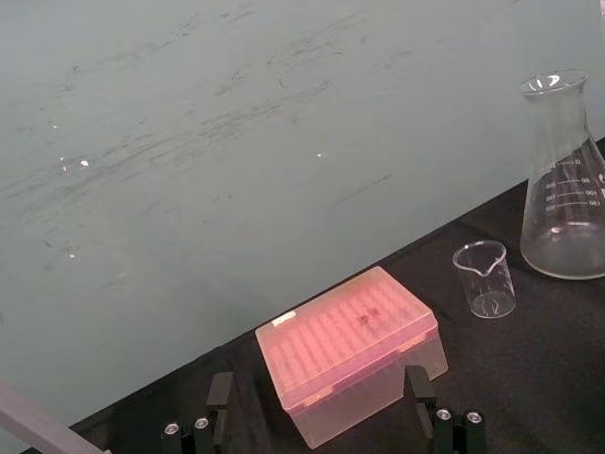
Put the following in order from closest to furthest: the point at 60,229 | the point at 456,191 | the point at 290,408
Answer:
the point at 290,408
the point at 60,229
the point at 456,191

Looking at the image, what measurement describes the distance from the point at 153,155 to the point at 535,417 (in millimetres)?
518

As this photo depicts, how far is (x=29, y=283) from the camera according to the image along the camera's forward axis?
0.589 meters

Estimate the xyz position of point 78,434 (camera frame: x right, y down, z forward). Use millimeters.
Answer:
(-202, 187, 393)

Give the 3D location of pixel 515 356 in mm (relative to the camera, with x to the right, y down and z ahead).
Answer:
(142, 87, 289)

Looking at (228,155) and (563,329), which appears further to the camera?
(228,155)

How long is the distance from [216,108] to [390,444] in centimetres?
47.0

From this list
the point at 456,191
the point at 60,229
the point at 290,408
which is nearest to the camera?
the point at 290,408

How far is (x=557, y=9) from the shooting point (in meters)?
0.704

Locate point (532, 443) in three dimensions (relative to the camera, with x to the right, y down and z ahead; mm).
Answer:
(124, 117, 234)

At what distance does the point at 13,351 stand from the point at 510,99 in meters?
0.866

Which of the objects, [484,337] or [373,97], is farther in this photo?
[373,97]

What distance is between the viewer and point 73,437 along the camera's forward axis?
35.4cm

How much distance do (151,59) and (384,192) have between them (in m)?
0.394

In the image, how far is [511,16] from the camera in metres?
0.684

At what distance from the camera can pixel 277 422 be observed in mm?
331

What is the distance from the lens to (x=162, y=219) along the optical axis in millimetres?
615

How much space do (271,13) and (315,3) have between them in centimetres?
6.4

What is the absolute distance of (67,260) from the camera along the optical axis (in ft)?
1.947

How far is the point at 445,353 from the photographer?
314 millimetres

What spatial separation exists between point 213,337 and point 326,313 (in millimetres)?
400

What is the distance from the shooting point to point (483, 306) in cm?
32.8
